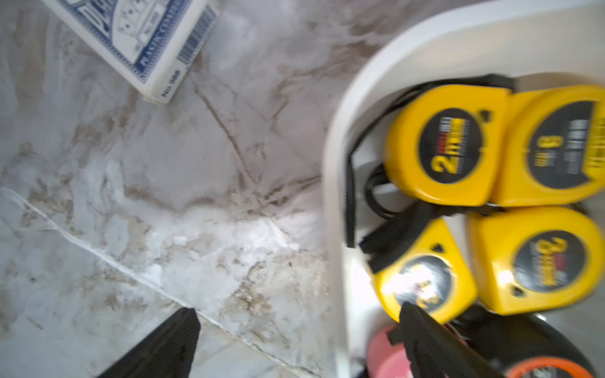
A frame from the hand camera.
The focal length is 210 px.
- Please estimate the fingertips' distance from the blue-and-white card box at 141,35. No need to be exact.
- Distance from the fingertips to the blue-and-white card box at 141,35: 16cm.
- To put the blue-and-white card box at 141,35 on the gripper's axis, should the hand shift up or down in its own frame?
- The gripper should go up.
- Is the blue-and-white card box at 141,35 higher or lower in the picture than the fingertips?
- The blue-and-white card box at 141,35 is higher in the picture.
